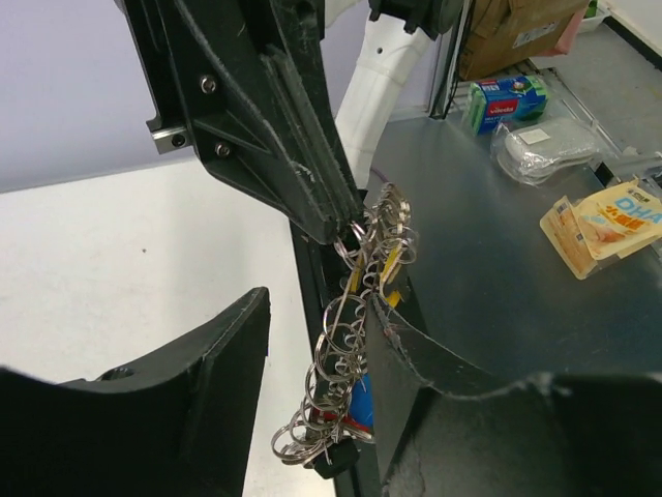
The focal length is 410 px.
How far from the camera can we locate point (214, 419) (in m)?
0.080

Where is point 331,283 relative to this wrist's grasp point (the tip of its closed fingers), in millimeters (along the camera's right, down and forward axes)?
(9, 27, 448)

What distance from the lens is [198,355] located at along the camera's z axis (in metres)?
0.085

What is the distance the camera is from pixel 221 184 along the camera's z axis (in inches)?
28.51

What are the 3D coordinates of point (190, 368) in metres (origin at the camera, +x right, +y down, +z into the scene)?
(-0.026, 0.022, 0.077)

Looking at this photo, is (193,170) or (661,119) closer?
(193,170)

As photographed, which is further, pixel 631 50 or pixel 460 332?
pixel 631 50

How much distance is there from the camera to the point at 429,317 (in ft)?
1.859

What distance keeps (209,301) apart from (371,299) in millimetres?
504

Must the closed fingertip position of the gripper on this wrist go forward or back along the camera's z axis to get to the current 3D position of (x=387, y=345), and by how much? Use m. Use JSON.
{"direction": "back", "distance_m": 0.054}

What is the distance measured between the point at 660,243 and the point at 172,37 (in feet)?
2.421

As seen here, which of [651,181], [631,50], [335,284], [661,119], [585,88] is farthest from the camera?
[631,50]

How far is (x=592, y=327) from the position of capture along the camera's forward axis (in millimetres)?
547

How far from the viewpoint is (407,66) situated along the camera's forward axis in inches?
18.11

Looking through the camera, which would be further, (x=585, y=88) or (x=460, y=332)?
(x=585, y=88)

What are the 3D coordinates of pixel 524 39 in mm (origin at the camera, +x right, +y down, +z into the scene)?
(418, -454, 856)

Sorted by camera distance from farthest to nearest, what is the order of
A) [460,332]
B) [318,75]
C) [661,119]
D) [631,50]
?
[631,50] → [661,119] → [460,332] → [318,75]

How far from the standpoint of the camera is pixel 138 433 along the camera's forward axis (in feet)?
0.172

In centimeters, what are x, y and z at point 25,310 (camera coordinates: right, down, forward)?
(-45.5, 8.5, 60.3)

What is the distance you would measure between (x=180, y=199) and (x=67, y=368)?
12.33 inches

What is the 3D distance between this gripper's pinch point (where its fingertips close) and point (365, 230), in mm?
32

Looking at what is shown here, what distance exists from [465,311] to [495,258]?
10.5 centimetres

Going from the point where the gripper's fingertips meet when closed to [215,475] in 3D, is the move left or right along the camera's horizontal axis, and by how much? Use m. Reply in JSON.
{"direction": "left", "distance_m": 0.018}

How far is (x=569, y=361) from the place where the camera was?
523 mm

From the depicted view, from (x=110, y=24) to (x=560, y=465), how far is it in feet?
2.484

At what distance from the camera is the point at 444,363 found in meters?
0.083

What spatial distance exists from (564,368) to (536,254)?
17.6 centimetres
